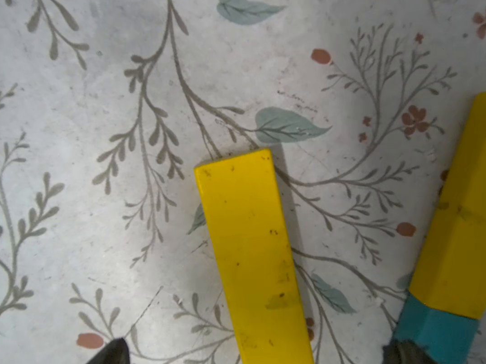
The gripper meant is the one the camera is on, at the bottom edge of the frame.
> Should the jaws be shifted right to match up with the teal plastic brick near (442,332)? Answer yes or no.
yes
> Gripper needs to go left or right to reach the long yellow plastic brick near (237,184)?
The long yellow plastic brick near (237,184)? left.
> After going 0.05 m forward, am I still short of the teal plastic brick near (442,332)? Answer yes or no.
no
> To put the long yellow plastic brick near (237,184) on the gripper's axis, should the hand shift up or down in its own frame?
Move the gripper up.
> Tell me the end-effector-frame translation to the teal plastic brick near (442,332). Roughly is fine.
It's 8 cm to the right, 3 cm down and 3 cm forward.
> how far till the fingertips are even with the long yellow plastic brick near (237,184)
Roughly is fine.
I'd say 4 cm.
